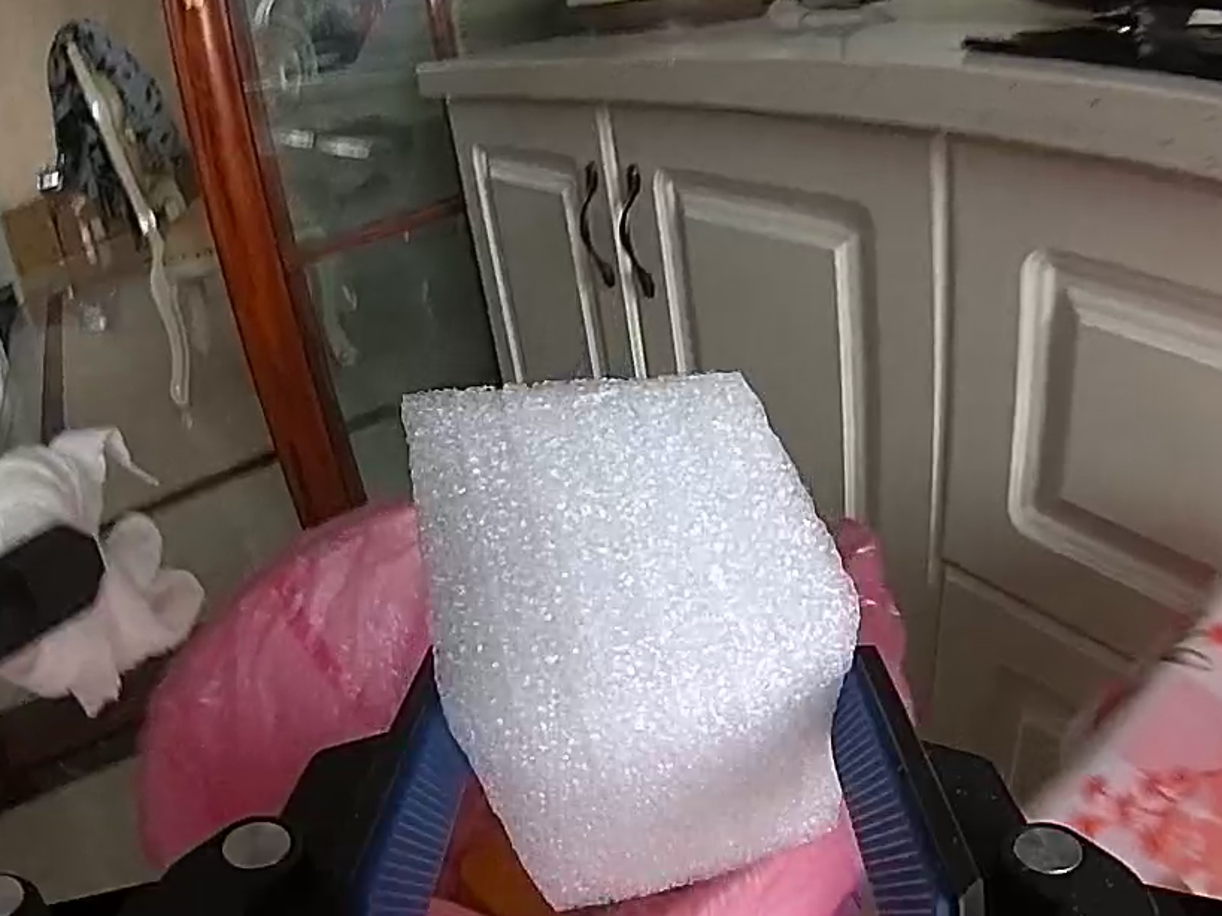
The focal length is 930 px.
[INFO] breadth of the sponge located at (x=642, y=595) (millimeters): 57
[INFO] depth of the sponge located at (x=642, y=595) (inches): 4.7
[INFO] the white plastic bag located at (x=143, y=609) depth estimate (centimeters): 17.8
